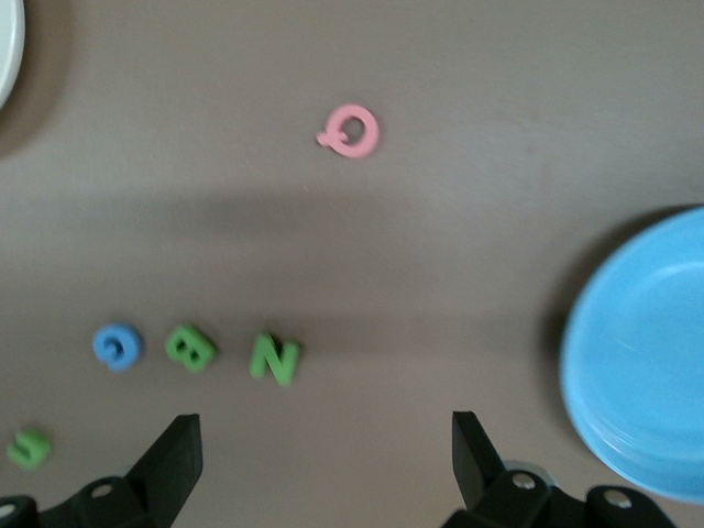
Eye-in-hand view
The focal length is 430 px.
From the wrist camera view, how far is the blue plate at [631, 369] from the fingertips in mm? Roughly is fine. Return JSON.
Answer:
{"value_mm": 237}
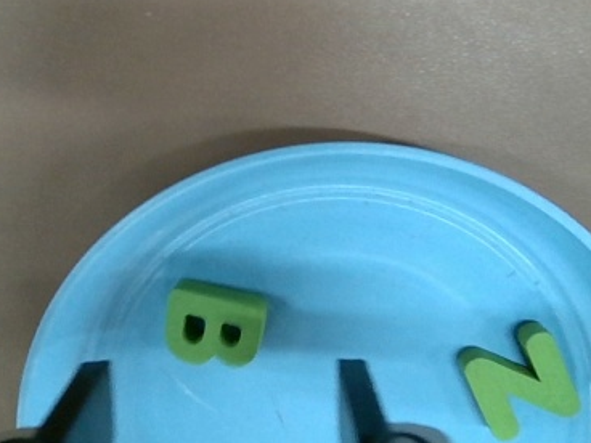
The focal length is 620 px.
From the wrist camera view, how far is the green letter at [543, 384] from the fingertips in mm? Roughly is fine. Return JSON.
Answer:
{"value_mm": 103}
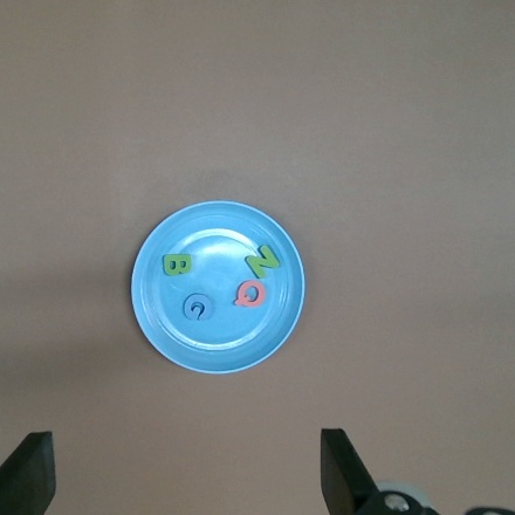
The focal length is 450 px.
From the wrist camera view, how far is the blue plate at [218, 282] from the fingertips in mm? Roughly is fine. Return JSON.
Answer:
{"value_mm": 375}
